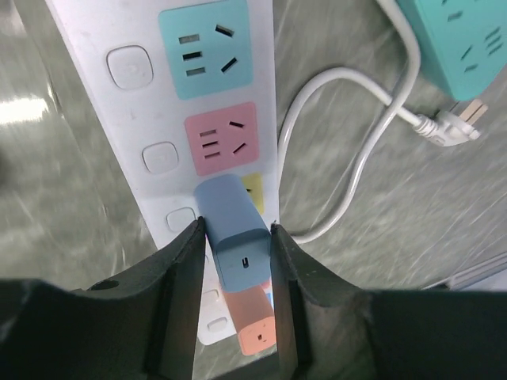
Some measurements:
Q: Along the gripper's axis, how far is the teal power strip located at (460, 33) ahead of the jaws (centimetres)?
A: 8.9
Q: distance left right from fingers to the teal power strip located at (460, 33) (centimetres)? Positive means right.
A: 11.5
